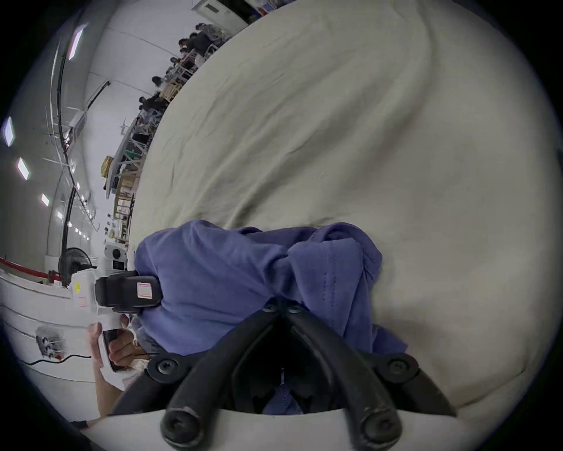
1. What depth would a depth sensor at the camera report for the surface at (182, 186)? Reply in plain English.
I'd say 267 mm.
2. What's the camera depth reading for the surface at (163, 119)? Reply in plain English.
Estimated at 910 mm.
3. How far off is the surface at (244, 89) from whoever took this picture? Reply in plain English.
It's about 214 mm away.
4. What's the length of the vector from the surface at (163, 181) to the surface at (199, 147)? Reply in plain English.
Straight line: 200 mm.
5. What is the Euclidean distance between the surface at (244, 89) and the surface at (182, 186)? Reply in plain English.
Best guess: 203 mm.
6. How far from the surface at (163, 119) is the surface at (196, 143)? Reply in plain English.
Straight line: 1200 mm.
